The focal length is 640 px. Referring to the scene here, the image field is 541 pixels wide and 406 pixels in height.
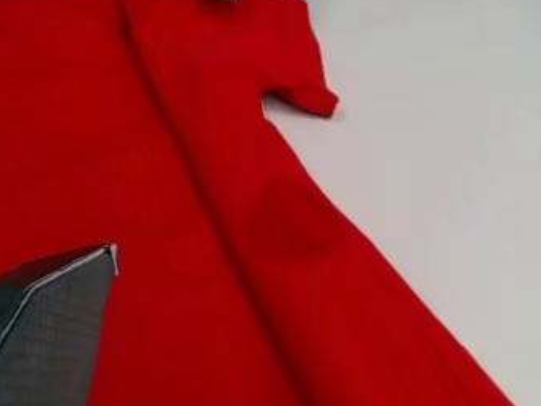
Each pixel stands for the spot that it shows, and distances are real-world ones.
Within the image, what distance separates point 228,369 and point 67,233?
0.078m

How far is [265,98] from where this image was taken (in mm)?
316

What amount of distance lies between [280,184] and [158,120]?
64mm

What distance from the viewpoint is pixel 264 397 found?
0.189 m

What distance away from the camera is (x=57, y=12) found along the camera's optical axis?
32.8 cm

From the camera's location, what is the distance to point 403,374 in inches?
7.78

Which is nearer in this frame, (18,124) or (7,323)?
(7,323)

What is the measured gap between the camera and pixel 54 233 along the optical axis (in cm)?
22.7

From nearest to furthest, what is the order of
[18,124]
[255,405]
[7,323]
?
[7,323]
[255,405]
[18,124]

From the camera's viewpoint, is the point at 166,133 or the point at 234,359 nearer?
the point at 234,359

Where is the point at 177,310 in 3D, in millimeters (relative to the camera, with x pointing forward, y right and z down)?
(209, -30, 35)

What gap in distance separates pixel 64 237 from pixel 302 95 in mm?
141

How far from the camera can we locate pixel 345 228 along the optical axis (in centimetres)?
24.3

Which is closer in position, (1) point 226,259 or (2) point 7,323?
(2) point 7,323

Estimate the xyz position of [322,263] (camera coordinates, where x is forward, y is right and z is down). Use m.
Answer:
(0.227, 0.019, 0.022)

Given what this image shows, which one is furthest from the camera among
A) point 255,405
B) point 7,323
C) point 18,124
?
point 18,124

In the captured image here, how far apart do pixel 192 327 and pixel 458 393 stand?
0.087 m

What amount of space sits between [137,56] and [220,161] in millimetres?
88

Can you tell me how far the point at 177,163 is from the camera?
263 millimetres

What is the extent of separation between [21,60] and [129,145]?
2.96 inches

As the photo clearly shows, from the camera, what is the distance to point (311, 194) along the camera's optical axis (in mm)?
255

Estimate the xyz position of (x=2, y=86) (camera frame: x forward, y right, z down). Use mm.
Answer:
(282, -115, -50)

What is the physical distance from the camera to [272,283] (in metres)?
0.217
